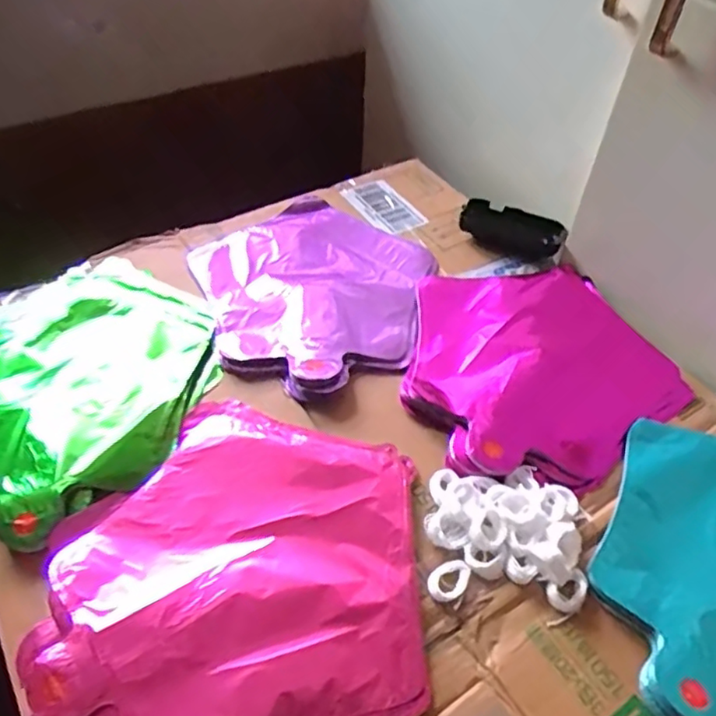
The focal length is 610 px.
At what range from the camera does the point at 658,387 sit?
1.757ft

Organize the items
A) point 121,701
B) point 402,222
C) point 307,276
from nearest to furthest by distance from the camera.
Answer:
point 121,701 < point 307,276 < point 402,222

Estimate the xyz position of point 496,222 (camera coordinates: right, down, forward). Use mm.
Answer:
(155, -152, 681)

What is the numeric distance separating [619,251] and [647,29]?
20.0cm

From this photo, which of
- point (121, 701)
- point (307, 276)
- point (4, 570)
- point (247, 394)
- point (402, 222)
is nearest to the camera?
point (121, 701)

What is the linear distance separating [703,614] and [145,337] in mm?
480

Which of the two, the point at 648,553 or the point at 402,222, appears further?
the point at 402,222

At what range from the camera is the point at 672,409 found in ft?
1.730

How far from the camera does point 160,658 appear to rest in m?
0.364

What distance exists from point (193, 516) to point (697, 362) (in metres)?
0.502

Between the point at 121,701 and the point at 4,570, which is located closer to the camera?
the point at 121,701

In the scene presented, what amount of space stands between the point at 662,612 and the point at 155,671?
1.045 feet

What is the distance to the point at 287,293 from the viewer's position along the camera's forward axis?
58.1 cm

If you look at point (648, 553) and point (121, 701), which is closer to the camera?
point (121, 701)

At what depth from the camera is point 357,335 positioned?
548mm

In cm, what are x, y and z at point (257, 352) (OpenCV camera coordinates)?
(-8.9, -0.5, 53.8)

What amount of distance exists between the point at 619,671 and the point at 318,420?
0.276 metres

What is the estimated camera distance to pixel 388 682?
0.365 m

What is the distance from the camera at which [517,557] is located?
0.420 metres

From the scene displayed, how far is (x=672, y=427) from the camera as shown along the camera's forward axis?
50.5 cm

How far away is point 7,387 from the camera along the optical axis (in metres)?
0.504

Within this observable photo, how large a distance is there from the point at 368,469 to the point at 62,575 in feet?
0.711

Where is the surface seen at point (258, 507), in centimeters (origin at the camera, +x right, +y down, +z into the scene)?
(-7.1, 10.7, 43.7)
